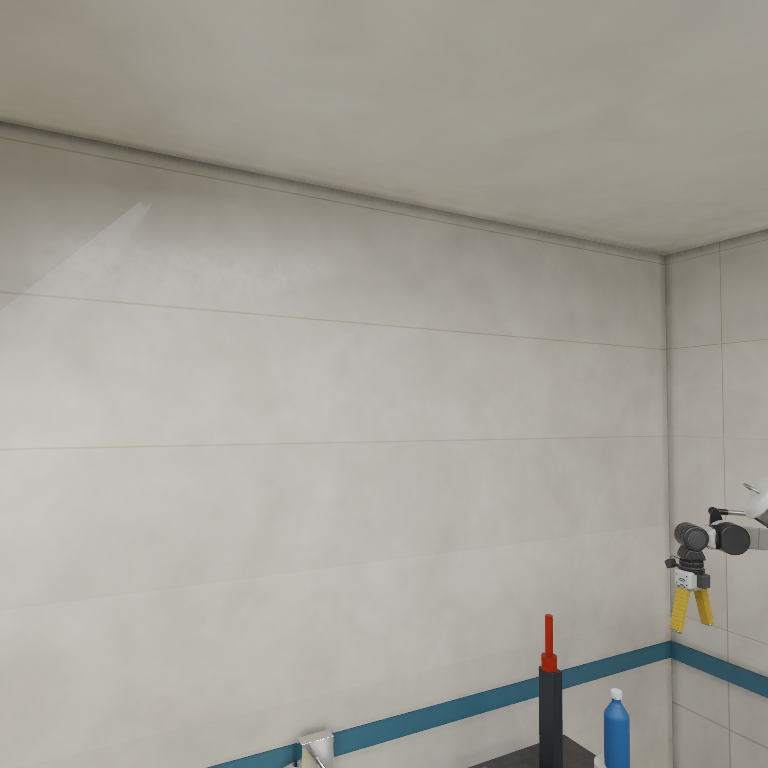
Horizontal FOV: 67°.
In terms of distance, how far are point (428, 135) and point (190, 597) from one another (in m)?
1.380

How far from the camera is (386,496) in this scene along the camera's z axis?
6.213 ft

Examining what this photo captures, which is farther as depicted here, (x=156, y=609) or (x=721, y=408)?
(x=721, y=408)

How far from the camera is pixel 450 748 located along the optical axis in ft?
6.468

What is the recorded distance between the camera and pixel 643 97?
1.303 m

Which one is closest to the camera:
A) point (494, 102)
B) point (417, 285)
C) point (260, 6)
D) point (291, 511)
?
point (260, 6)

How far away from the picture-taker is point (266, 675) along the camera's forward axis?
1686 millimetres

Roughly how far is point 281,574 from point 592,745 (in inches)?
59.48

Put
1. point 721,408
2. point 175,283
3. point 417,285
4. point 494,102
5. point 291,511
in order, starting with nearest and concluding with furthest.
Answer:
point 494,102 < point 175,283 < point 291,511 < point 417,285 < point 721,408

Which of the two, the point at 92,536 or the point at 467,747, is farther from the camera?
the point at 467,747

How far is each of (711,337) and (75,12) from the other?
2380mm

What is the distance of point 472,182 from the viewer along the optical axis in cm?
179.1

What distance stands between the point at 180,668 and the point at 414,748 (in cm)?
84.1

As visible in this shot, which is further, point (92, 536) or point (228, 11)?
point (92, 536)

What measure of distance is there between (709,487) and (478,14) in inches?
82.13

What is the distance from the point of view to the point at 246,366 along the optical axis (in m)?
1.694

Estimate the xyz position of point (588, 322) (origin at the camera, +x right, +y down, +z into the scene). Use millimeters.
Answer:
(826, -248, 2360)

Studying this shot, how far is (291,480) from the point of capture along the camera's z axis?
5.723 ft

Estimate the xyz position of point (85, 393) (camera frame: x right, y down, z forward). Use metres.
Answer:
(-0.764, 0.024, 1.494)

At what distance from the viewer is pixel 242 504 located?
5.488 feet

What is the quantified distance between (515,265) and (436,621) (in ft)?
4.273

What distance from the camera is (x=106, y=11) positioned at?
103.4cm

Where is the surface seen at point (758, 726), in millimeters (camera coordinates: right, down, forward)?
(1407, 1287, 2195)
